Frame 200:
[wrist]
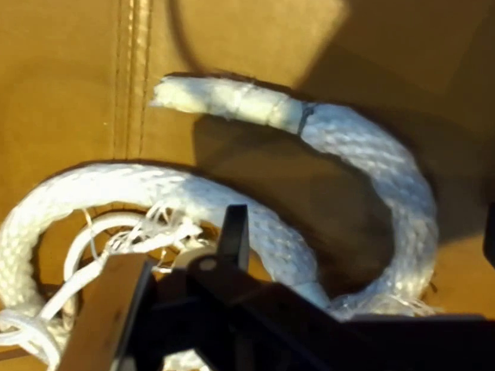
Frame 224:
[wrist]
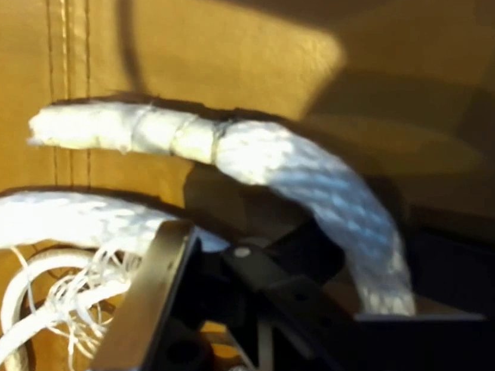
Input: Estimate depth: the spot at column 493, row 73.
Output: around 11.6 centimeters
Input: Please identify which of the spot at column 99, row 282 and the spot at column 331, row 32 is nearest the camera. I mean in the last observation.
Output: the spot at column 331, row 32
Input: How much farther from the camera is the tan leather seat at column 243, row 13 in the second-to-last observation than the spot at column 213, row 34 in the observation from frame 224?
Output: 3.2 centimeters
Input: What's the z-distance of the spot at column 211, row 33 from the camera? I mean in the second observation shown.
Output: around 12.6 centimeters
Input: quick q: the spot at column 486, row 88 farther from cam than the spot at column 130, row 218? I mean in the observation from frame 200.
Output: no
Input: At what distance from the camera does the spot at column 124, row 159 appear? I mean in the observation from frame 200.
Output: around 19.3 centimeters
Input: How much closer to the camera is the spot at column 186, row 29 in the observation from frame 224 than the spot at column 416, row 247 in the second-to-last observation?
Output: 4.2 centimeters
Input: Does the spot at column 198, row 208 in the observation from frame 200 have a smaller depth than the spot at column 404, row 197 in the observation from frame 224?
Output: no
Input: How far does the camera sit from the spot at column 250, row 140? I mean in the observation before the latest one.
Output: around 18.2 centimeters
